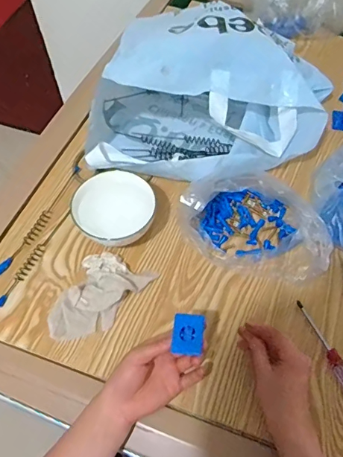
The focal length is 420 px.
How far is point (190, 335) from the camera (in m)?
0.47
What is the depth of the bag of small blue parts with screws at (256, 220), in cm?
58.3
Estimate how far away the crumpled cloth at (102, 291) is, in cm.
54.7
